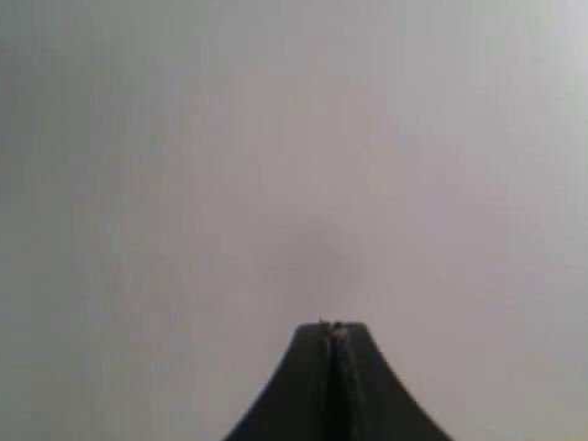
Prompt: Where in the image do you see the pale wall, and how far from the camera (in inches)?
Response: 303,122, 30.9 inches

